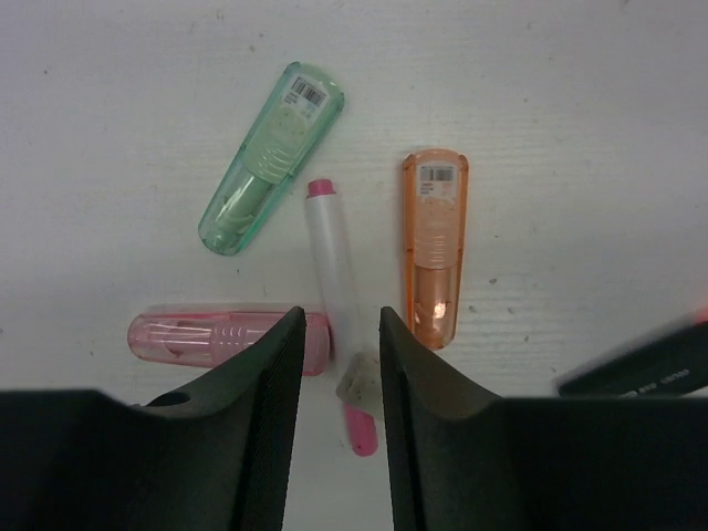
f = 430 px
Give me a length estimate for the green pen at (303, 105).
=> Approx. 8.5 cm.
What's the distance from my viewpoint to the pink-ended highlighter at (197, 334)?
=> Approx. 17.9 cm.
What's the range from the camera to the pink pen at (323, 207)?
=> Approx. 18.0 cm.
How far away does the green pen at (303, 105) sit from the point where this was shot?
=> Approx. 17.1 cm.
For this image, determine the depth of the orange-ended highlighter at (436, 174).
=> Approx. 17.5 cm.
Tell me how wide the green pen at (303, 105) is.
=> Approx. 2.4 cm.
